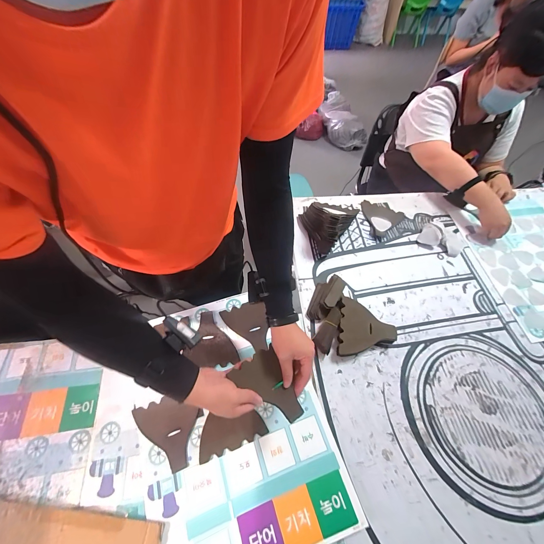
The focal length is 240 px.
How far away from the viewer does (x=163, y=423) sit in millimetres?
541

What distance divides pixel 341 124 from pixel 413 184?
4.754ft

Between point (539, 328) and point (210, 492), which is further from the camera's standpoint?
point (539, 328)

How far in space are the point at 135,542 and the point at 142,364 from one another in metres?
0.360

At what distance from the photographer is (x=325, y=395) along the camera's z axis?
57.1 centimetres

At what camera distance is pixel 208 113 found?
0.825 ft

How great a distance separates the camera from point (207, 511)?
0.477 m

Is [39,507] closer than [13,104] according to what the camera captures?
No

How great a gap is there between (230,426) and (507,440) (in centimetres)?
62.6

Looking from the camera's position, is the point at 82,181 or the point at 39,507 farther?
the point at 39,507

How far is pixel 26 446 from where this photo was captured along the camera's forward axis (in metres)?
0.519

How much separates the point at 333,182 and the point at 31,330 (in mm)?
2350

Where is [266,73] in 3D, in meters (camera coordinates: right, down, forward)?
(-0.006, -0.202, 0.249)

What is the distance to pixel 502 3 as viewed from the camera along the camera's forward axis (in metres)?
1.552

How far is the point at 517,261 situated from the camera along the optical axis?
80.1 centimetres

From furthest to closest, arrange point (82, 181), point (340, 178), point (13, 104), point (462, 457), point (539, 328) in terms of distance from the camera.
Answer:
point (340, 178) > point (539, 328) > point (462, 457) > point (82, 181) > point (13, 104)

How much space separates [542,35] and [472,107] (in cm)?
22.0

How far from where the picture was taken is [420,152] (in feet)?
3.082

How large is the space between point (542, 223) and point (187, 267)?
1.228 metres

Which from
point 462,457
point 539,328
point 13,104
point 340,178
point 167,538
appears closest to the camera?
point 13,104

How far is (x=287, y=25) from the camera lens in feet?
0.729

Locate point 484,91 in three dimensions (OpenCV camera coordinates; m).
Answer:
(0.744, -0.633, 0.856)

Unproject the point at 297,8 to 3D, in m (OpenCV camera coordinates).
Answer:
(0.022, -0.231, 0.214)
